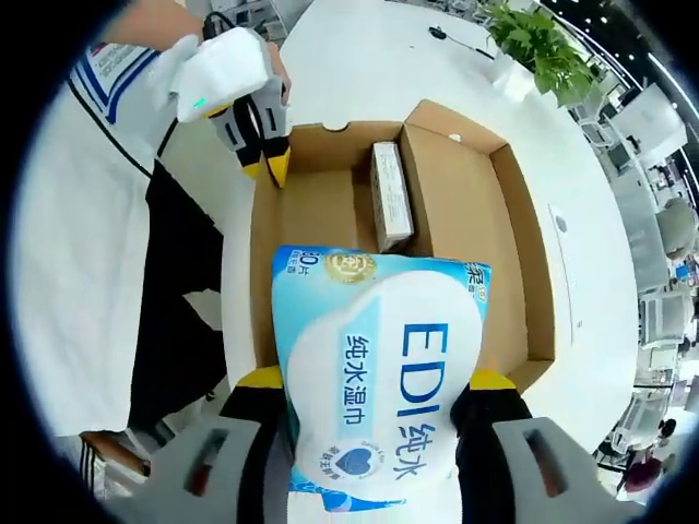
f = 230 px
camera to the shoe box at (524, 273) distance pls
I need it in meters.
That's 0.244 meters.
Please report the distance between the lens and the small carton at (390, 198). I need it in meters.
I'd say 0.226 meters.
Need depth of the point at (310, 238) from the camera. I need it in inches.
Around 10.8 inches.
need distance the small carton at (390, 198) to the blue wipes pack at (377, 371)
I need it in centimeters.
Somewhere around 18.9 centimeters.
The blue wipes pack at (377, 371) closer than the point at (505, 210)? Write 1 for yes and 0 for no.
1
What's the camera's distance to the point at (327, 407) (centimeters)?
6.7 centimeters, roughly.
